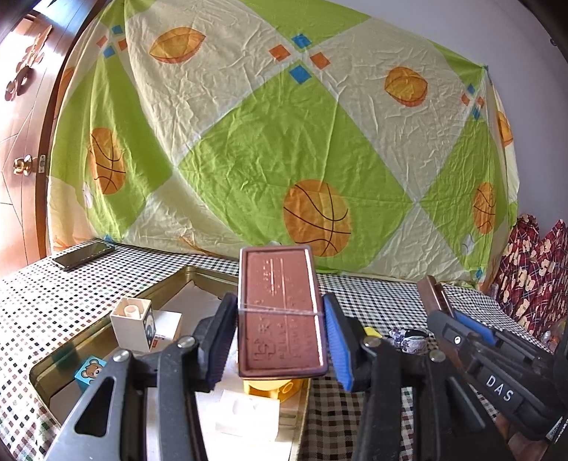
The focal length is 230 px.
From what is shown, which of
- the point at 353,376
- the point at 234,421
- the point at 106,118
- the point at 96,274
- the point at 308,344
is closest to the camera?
the point at 353,376

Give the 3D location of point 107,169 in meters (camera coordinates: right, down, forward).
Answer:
(-0.410, -0.150, 0.397)

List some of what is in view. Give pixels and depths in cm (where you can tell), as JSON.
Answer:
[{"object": "comb", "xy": [434, 296], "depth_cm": 15.3}, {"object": "flat brown rectangular case", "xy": [280, 310], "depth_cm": 10.5}, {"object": "gold metal tray", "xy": [197, 275], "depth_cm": 31.9}, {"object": "blue bear block", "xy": [89, 371]}, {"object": "white cube", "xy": [132, 327], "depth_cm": 14.1}, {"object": "phone", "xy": [84, 256], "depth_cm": 33.5}]

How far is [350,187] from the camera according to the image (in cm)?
45.6

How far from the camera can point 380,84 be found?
1.359ft

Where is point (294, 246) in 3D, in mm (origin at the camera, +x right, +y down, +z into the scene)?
(6, 9, 130)

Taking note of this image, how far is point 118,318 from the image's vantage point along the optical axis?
13.6 centimetres

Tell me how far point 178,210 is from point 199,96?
252 millimetres

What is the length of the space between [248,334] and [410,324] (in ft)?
1.166

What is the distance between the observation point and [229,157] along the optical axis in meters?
0.425

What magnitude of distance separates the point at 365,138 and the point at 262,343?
18.28 inches

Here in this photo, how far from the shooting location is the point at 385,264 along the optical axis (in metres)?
0.505

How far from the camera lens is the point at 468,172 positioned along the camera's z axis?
1.539 ft

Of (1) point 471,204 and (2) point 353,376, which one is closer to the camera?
(2) point 353,376

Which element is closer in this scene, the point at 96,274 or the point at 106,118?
the point at 96,274

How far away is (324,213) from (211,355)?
0.418 meters

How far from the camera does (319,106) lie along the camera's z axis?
16.42 inches

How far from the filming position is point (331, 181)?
0.451 meters
